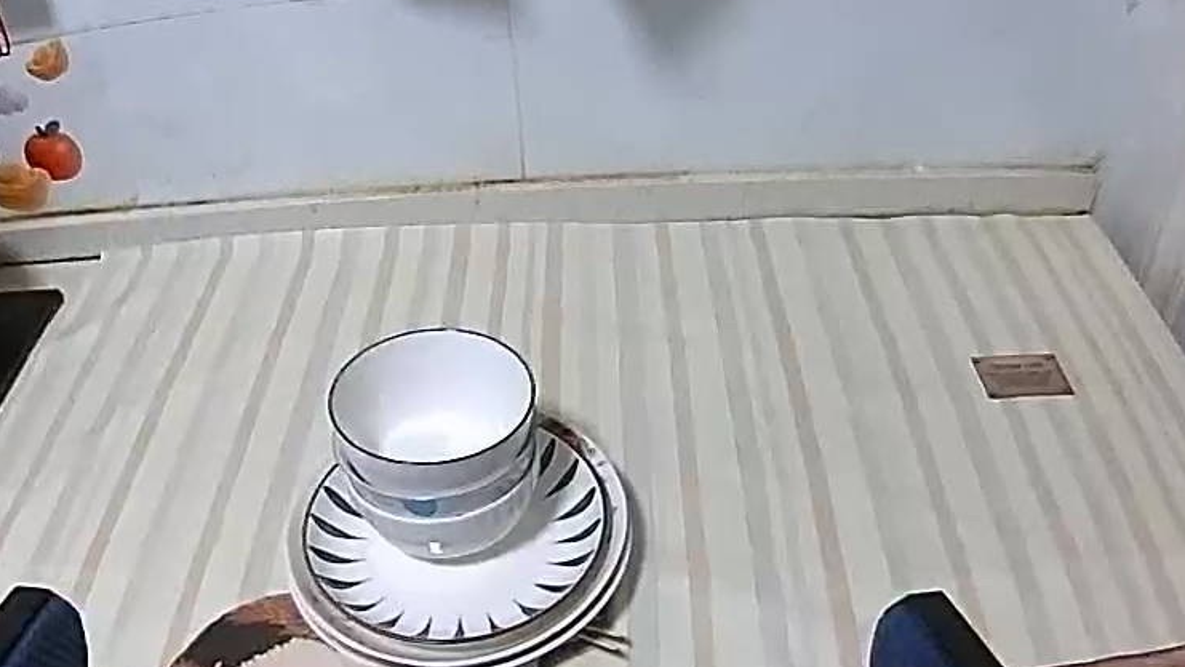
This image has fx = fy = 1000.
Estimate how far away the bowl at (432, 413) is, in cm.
53.4
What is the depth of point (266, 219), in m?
0.872
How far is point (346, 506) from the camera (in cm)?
59.1
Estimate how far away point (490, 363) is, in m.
0.554
